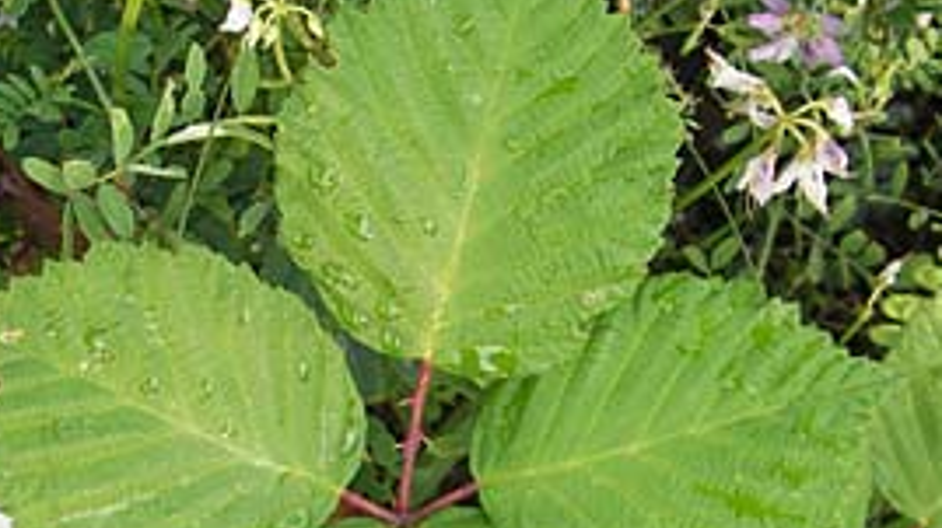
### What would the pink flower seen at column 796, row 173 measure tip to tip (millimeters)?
19

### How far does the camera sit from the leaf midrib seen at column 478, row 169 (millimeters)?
541

